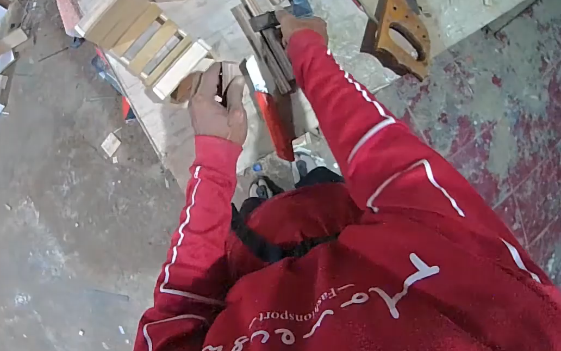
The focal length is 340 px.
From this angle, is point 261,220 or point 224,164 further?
point 261,220

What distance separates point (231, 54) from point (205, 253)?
35.9 cm

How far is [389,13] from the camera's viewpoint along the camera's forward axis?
53.2 centimetres

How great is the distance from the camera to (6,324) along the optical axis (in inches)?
53.78

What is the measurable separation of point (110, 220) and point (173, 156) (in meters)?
0.97

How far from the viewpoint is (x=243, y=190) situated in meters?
1.31

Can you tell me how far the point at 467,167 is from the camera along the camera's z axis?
1.22m

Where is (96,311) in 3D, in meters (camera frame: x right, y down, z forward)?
(-0.892, 0.700, 1.399)

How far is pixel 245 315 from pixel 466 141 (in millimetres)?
1252

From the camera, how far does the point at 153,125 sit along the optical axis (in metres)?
0.59

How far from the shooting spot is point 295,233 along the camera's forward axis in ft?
1.44

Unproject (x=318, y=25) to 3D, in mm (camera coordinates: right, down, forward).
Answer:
(67, -229, 483)

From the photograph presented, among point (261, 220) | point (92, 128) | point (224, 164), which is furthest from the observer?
point (92, 128)

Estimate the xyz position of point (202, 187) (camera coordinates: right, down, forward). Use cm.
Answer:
(-9.6, 1.5, 40.7)

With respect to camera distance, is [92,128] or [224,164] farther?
[92,128]

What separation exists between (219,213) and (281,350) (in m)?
0.22

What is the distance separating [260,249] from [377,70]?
386mm

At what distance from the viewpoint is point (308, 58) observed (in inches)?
17.44

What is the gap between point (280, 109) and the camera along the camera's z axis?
58.6 centimetres

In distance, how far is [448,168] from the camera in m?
0.30

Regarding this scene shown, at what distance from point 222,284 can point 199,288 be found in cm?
2.8

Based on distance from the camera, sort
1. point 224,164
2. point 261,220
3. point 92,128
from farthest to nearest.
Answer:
point 92,128, point 261,220, point 224,164
